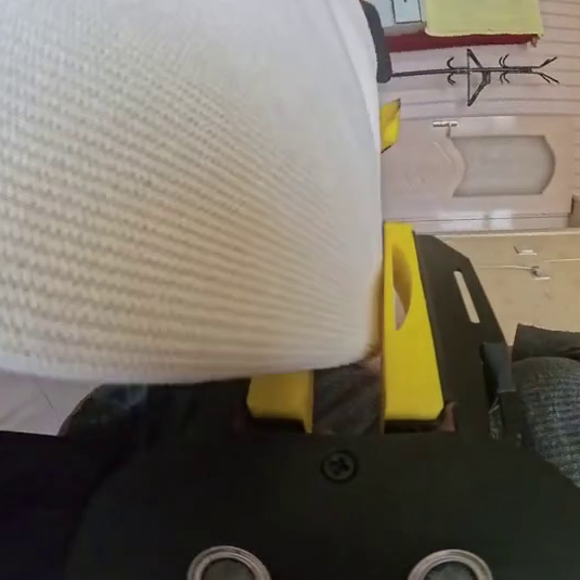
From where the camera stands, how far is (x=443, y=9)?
1.612 metres

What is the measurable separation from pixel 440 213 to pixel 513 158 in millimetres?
1000

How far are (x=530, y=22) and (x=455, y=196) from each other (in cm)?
195.7

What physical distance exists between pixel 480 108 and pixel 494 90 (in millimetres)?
248

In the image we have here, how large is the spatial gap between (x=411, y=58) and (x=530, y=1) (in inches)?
52.26

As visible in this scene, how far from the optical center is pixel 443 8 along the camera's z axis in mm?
1604

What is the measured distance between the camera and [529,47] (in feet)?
5.481

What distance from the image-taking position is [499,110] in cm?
216.2

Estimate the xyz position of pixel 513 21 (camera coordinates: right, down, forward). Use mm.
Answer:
(1827, -2249, 1428)

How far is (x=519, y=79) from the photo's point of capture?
1904mm

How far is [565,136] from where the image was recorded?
198.9 centimetres

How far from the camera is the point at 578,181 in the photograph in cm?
215.9

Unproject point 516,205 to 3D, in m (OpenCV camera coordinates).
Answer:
(2.409, -0.831, 2.582)

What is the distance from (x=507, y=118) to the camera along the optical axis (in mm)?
2172

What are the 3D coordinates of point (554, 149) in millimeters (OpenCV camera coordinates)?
(2694, -1361, 2113)

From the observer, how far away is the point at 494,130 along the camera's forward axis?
7.526 feet
